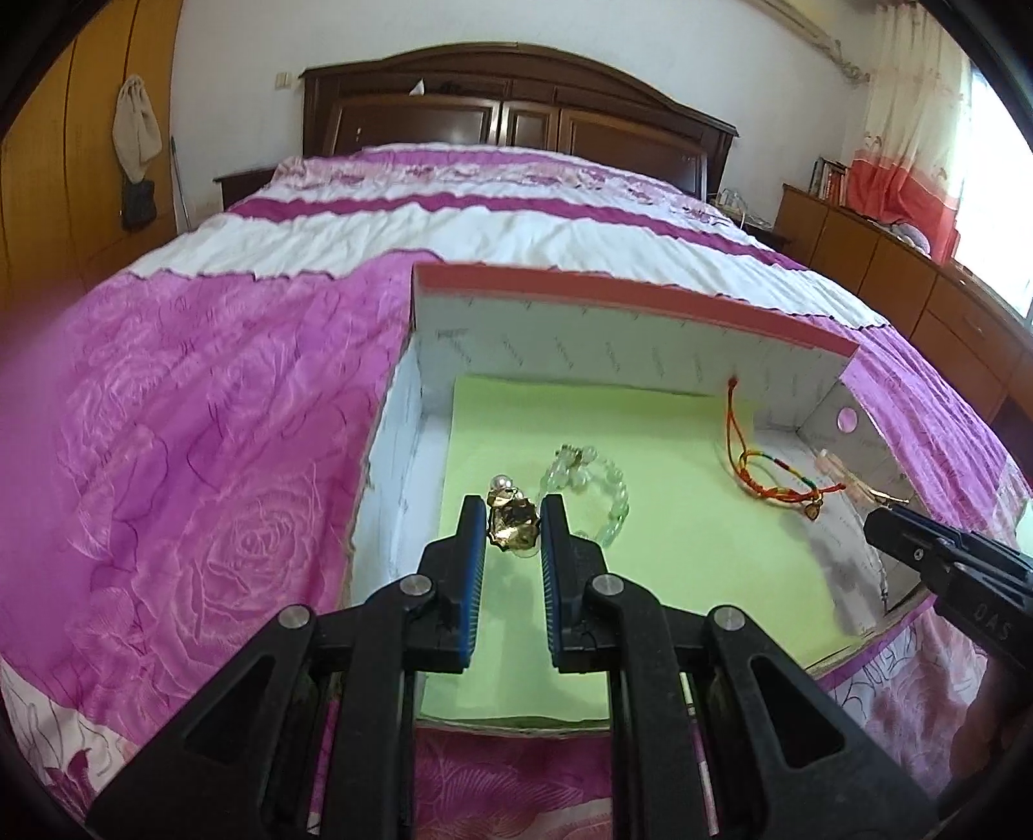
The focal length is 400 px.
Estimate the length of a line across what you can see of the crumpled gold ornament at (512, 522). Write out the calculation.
Physical size ≈ 2.4 cm
Endpoints: (511, 479), (514, 554)
Apparent size = √((514 - 511)² + (554 - 479)²) = 75 px
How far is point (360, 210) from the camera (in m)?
0.580
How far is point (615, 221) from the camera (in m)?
0.674
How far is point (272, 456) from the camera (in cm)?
16.8
